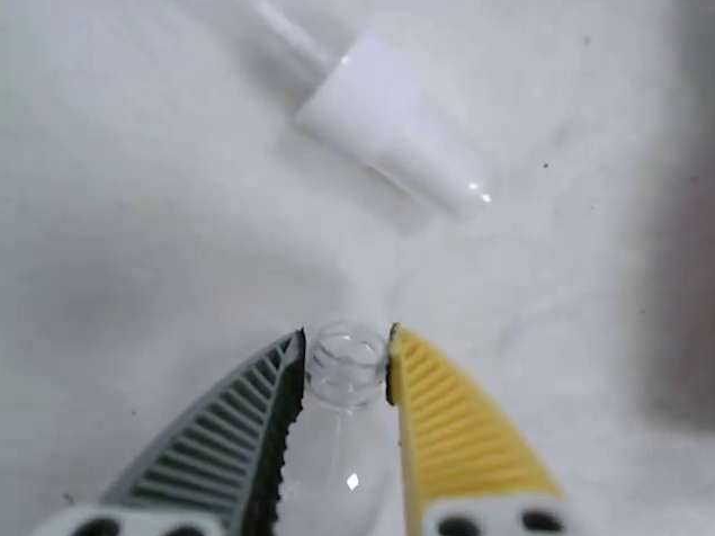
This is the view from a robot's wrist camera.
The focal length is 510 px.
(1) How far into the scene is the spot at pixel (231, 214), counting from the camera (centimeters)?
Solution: Somewhere near 11.9 cm.
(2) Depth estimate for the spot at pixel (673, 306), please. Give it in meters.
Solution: 0.139 m, roughly.
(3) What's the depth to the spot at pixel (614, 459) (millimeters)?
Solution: It's 167 mm away.
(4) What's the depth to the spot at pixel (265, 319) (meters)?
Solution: Depth: 0.134 m.
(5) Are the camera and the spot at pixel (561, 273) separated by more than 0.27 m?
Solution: No.
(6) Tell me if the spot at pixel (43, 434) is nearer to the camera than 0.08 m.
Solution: No.
